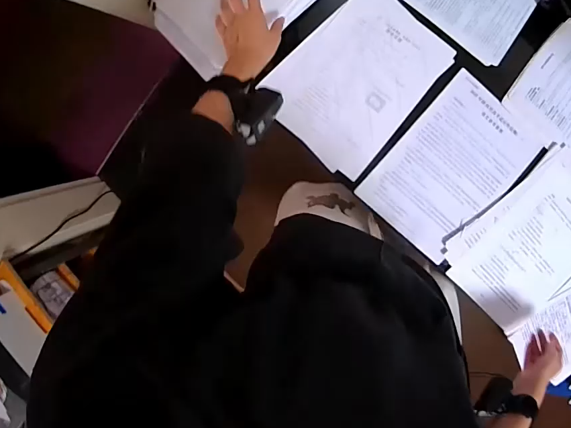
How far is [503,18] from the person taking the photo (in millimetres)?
592

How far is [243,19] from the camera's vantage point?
1.789 feet

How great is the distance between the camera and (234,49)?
0.537 m

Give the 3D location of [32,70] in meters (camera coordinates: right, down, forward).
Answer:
(-0.927, -0.467, 1.214)

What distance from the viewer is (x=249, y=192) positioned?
1.036 m

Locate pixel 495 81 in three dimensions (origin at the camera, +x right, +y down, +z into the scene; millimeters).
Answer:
(367, -223, 624)

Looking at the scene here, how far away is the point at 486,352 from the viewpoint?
129.2 cm

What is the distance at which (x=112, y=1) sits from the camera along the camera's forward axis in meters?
0.634

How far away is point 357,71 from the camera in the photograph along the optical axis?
67.6 centimetres

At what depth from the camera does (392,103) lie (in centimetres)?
67.2

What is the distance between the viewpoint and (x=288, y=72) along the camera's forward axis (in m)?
0.703

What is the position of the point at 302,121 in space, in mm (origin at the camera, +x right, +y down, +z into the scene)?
(30, -164, 717)
